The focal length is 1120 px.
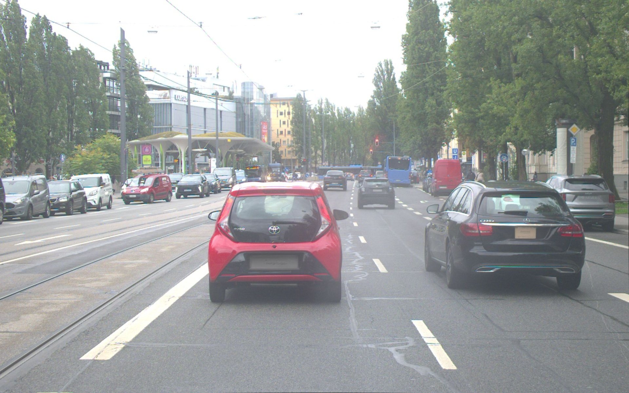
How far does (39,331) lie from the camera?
11079mm

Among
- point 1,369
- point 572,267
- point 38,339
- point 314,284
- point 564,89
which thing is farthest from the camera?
point 564,89

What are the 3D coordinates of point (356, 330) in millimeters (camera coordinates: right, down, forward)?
(445, 1377, 11284)

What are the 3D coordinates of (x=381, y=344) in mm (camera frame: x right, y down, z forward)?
(635, 1395, 10349)

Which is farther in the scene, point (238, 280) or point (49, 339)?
point (238, 280)

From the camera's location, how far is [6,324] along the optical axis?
11.6 metres

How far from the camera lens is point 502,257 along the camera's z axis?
13884 millimetres

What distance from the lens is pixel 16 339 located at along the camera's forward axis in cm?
1051

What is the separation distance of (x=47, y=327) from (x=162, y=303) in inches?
91.2

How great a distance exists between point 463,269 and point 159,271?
5788 mm

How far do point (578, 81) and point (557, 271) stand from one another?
40.5 m

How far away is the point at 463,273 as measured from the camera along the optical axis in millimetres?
14969

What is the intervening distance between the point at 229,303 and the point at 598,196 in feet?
71.9

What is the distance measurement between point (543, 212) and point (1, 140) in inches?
2044

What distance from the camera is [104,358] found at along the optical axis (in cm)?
942

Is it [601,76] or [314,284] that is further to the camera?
[601,76]

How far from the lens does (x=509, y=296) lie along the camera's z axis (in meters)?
14.5

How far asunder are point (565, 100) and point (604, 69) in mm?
7620

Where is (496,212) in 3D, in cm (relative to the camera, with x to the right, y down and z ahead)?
(228, 24, 1390)

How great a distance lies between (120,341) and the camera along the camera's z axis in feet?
34.3

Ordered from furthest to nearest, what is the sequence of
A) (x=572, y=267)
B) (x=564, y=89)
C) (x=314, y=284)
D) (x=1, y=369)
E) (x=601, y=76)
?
(x=564, y=89), (x=601, y=76), (x=572, y=267), (x=314, y=284), (x=1, y=369)

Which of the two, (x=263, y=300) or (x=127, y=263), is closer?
(x=263, y=300)

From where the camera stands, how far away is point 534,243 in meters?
13.9
